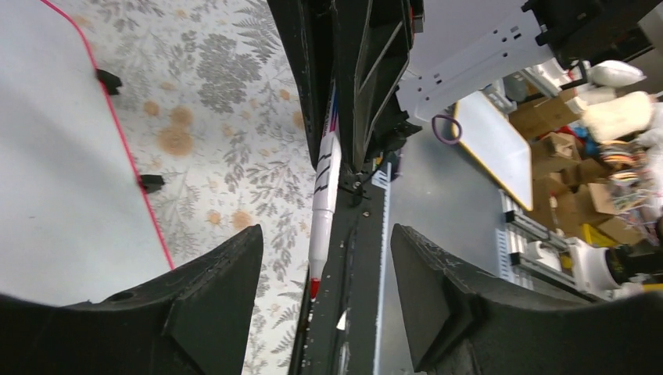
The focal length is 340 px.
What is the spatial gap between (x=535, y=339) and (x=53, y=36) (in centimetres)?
52.4

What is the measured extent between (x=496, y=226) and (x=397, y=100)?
47.3 centimetres

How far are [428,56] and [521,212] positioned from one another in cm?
45.9

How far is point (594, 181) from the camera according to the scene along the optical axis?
8.977ft

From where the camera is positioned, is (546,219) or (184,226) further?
(546,219)

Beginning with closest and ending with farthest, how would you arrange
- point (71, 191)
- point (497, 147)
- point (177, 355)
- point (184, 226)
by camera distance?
point (177, 355) → point (71, 191) → point (184, 226) → point (497, 147)

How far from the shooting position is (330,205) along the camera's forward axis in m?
0.143

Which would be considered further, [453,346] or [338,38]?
[338,38]

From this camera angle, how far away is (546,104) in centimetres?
185.4

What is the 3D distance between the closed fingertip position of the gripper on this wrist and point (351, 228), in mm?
425

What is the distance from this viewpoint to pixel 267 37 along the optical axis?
24.39 inches

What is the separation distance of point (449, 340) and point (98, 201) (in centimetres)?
35.4

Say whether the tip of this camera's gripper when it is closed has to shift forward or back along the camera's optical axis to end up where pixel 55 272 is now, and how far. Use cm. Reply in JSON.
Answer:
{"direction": "forward", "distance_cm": 9.6}

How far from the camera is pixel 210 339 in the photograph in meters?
0.082

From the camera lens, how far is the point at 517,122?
78.91 inches

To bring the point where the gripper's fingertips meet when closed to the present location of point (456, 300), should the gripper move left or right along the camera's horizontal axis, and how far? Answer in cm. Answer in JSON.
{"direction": "right", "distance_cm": 2.8}

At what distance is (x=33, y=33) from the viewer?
34.7 cm

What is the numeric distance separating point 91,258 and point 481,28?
2.682 ft

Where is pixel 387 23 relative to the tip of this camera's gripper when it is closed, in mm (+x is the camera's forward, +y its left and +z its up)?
(15, -29, 101)

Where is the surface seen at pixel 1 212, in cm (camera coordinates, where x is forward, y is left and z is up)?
(23.4, 23.3, -1.5)

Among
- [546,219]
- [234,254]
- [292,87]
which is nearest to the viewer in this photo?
[234,254]

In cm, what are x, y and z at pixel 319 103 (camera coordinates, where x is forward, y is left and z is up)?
(15.6, 0.6, 4.1)

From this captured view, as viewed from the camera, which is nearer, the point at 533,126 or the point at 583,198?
the point at 533,126

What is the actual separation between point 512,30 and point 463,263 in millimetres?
422

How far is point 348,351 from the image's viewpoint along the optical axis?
488 mm

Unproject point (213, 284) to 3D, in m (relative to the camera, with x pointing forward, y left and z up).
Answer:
(0.083, 0.030, -0.023)

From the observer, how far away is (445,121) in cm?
82.2
